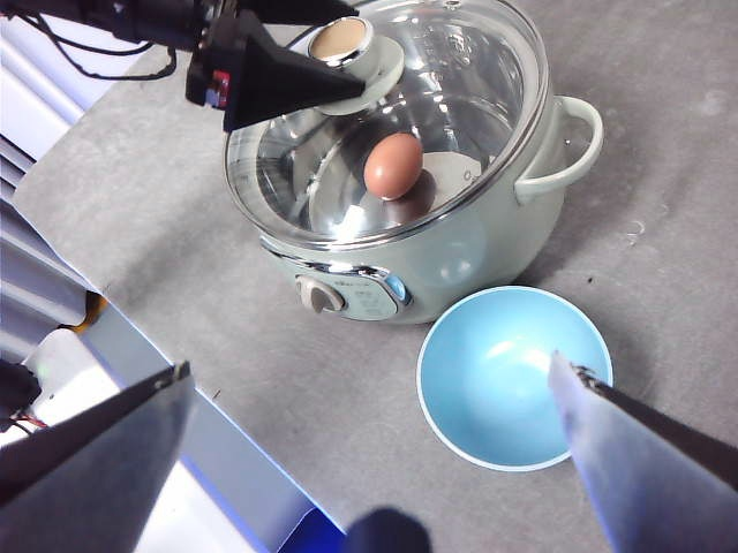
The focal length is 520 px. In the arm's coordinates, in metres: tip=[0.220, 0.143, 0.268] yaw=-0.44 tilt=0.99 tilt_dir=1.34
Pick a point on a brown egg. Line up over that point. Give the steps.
Brown egg: pixel (392, 165)
Going straight down, the gripper lands at: (494, 527)
Gap right in the picture: about -0.038 m
Gap up in the picture: about 0.242 m
Picture right, in the arm's axes = (cos(yaw), sin(yaw)) = (cos(-0.44), sin(-0.44)) = (0.905, -0.426)
Picture up, in the arm's axes = (-sin(yaw), cos(yaw)) = (0.426, 0.905)
Move = gap right * picture right + gap up * picture up = -0.038 * (0.905, -0.426) + 0.242 * (0.426, 0.905) = (0.069, 0.235) m
Goal = tip + move = (0.220, 0.143) + (0.069, 0.235) = (0.289, 0.378) m
Length of the move = sqrt(0.069^2 + 0.235^2) = 0.245 m
Lined up before moving (within 0.02 m)? 0.245 >= 0.02, so no
